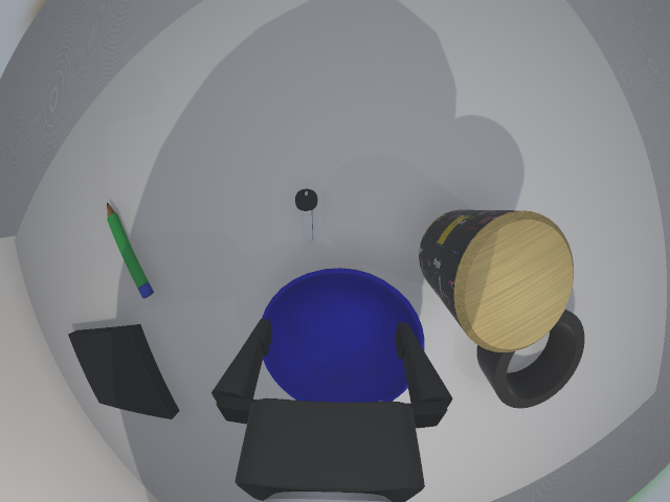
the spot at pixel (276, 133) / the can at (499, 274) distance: 20.5 cm
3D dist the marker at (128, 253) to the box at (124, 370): 16.6 cm
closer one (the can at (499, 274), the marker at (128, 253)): the can
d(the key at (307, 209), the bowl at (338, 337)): 11.5 cm
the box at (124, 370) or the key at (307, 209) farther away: the box
